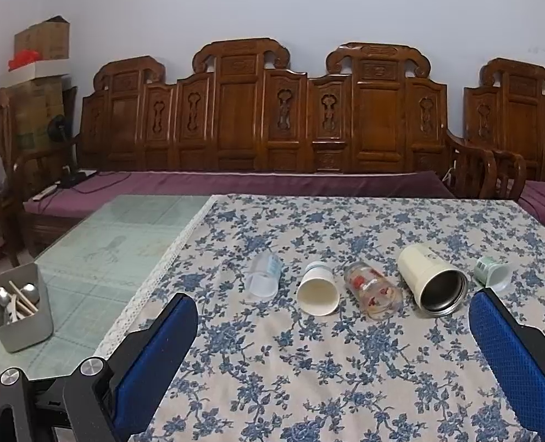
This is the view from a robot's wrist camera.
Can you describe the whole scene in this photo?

Several cups and similar containers lie on their sides in a row on a table covered with a blue floral cloth. Behind the table is a long carved wooden bench with a purple-red seat cover. Blue-padded gripper fingers reach in from the lower left and right edges.

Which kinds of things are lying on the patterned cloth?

Cups and similar containers

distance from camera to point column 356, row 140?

around 157 cm

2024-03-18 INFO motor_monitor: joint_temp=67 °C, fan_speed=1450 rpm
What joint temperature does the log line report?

The log line reports a joint temperature of 67 °C.

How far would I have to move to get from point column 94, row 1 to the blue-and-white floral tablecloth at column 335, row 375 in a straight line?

around 235 cm

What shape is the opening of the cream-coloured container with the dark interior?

The opening is round.

